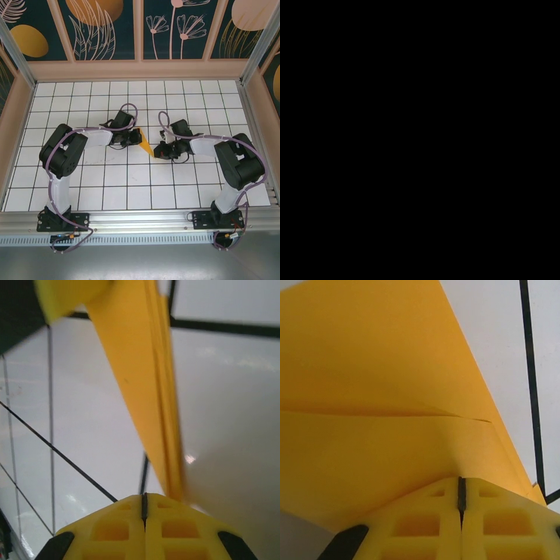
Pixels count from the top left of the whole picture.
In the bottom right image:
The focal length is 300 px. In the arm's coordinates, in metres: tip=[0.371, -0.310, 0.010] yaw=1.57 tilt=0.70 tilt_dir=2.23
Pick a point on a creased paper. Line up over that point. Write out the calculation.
Creased paper: pixel (368, 352)
Spot straight below the gripper: (457, 489)
Error right in the picture ≈ -0.028 m
Error up in the picture ≈ 0.043 m
Picture right, in the arm's axes = (cos(yaw), sin(yaw)) = (cos(1.57), sin(1.57)) = (0.001, 1.000)
Picture up, in the arm's axes = (-sin(yaw), cos(yaw)) = (-1.000, 0.001)
Move = error right × picture right + error up × picture up = -0.028 × (0.001, 1.000) + 0.043 × (-1.000, 0.001) = (-0.043, -0.028) m
Goal = tip + move = (0.371, -0.310) + (-0.043, -0.028) = (0.328, -0.338) m
Distance to move = √((-0.043)² + (-0.028)²) = 0.051 m
Lined up to begin with (within 0.02 m)? 0.051 ≥ 0.02, so no
